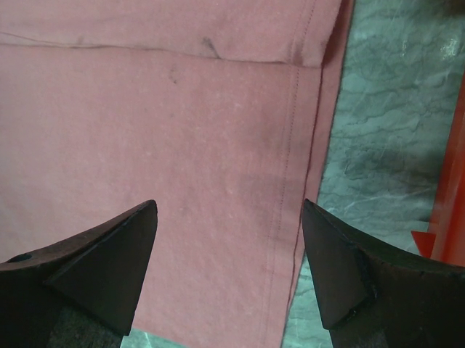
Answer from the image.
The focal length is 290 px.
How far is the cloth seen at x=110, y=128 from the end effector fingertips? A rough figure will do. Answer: 6 in
